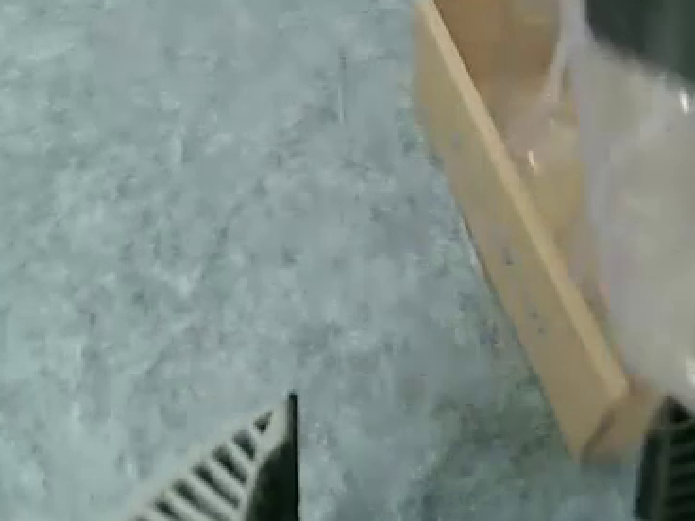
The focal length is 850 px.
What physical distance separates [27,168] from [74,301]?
0.185 ft

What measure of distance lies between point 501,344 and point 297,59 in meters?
0.13

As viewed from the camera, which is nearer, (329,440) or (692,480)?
(692,480)

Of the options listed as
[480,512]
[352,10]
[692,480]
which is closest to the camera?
[692,480]

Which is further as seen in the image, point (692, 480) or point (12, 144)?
point (12, 144)

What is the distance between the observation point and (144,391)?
9.97 inches

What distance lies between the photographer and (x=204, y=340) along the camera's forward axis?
0.26 m

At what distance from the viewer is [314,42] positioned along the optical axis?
31.1 cm

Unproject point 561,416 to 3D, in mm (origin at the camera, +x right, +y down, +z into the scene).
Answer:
(60, 43, 233)

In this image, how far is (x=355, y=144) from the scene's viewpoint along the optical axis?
28.9 cm

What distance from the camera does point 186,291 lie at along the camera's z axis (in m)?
0.27

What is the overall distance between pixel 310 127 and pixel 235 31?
0.05 m

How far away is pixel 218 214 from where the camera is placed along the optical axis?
282 mm

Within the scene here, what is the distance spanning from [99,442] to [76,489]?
0.01 metres

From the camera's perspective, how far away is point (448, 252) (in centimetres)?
26.7

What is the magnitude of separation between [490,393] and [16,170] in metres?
0.18

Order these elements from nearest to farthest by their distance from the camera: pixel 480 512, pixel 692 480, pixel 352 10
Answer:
pixel 692 480
pixel 480 512
pixel 352 10

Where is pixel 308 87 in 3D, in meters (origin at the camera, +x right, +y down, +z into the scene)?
(-0.013, -0.060, 0.302)

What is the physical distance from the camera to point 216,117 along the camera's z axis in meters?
0.30

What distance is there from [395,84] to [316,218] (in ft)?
0.20

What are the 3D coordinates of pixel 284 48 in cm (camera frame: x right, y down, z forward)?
(-2.2, -7.6, 31.0)

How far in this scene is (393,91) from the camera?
30.0cm

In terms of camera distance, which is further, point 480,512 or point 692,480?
point 480,512
